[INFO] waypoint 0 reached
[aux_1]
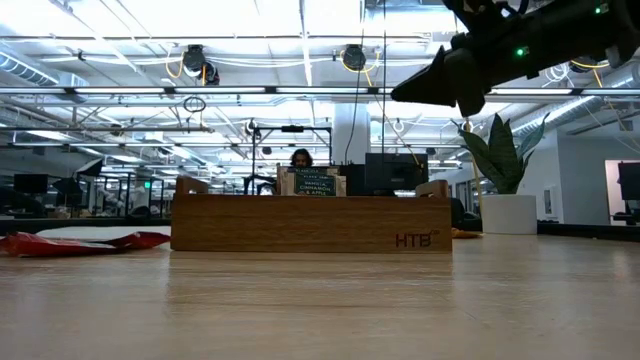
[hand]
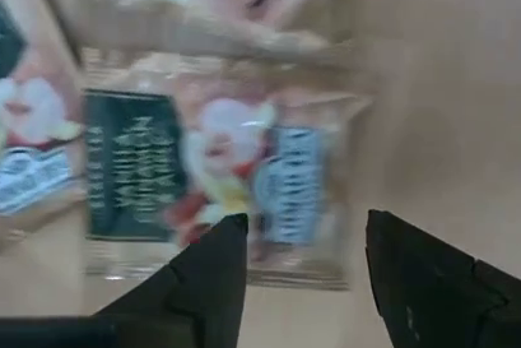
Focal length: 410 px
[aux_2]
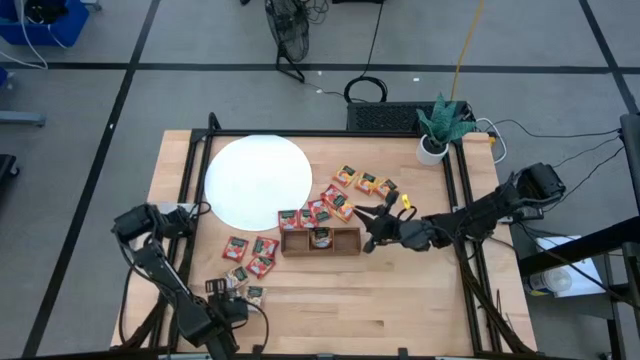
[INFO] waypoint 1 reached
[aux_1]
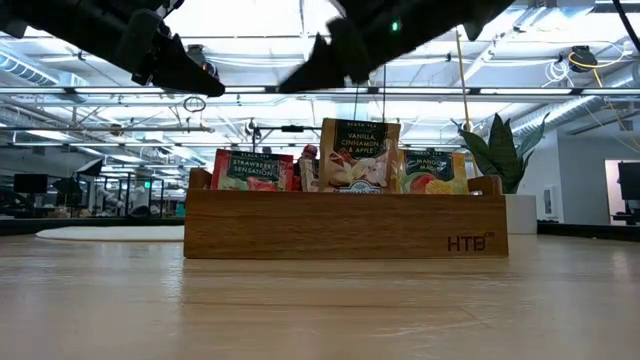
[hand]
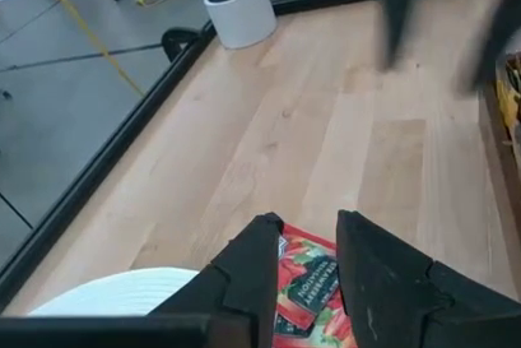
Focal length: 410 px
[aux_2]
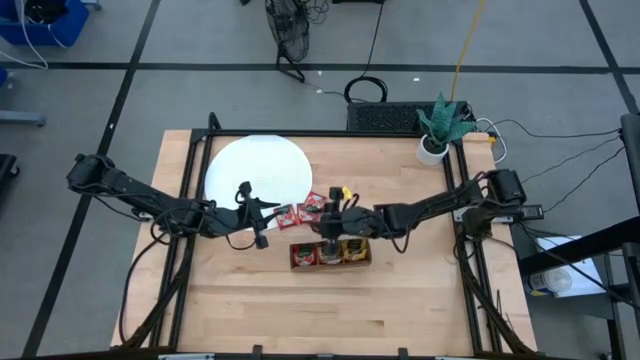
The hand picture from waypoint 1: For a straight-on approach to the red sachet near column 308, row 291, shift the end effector 1.9 centimeters to the right and 13.0 centimeters down.
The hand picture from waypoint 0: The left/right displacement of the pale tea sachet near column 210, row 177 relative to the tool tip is 2.6 centimeters to the left.
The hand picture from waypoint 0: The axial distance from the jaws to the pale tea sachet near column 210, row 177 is 1.5 centimeters.
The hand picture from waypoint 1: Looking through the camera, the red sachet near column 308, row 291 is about 28.0 centimeters away.
